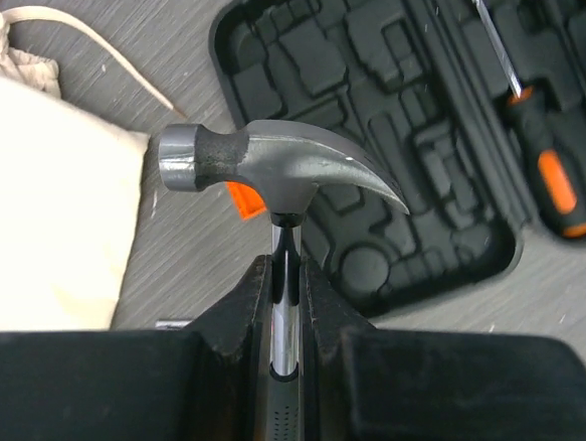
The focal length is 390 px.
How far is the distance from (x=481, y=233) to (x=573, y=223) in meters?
0.06

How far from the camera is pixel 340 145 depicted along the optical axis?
116 mm

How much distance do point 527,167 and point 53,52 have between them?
1.276ft

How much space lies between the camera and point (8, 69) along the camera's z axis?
320 millimetres

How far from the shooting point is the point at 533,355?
3.4cm

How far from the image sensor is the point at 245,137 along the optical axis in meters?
0.11

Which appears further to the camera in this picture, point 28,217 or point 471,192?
point 28,217

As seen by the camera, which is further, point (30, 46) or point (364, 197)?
point (30, 46)

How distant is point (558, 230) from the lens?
263mm

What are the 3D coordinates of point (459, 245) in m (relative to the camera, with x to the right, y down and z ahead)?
(0.124, 0.018, 0.294)

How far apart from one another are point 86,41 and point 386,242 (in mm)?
300

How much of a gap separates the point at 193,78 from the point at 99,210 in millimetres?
138

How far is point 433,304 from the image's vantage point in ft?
0.92

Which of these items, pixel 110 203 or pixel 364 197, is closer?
pixel 364 197

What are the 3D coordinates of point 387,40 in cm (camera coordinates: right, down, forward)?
(6.5, -12.3, 26.9)

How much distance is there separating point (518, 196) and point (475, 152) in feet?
0.13

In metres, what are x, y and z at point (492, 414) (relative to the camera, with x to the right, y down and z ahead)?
(0.016, 0.015, 0.031)

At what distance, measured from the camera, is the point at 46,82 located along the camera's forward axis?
32.6 cm

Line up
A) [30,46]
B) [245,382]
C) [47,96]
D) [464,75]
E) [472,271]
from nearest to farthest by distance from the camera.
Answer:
[245,382] < [464,75] < [472,271] < [47,96] < [30,46]

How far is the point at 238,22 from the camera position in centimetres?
28.6

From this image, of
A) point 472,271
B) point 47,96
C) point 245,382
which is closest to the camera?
point 245,382

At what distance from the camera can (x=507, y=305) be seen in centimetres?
30.2

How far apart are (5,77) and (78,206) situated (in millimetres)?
116
